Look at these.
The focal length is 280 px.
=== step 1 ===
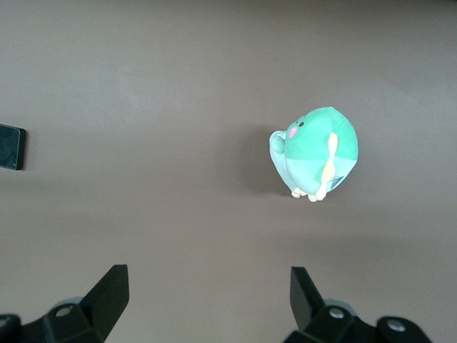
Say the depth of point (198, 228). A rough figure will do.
23 inches
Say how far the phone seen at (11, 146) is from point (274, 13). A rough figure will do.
23 inches
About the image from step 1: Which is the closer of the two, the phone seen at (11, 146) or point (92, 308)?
Point (92, 308)
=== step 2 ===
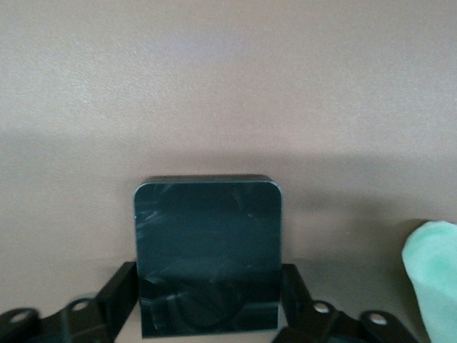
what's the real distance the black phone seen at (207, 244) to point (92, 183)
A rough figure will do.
3 inches
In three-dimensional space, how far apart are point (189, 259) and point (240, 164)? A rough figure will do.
2 inches
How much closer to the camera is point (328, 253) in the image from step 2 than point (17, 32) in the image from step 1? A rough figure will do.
15 inches
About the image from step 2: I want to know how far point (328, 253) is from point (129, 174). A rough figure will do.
5 inches
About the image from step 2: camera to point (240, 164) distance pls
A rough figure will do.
6 inches
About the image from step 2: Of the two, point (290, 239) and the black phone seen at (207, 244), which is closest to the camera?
The black phone seen at (207, 244)
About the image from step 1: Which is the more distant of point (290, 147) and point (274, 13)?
Point (274, 13)
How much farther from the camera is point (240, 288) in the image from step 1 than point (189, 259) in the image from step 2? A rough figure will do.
18 inches
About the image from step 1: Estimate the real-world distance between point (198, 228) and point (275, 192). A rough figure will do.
7 inches
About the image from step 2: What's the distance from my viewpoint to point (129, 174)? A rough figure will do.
6 inches
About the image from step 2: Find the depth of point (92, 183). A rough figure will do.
6 inches
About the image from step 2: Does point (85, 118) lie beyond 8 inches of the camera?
No
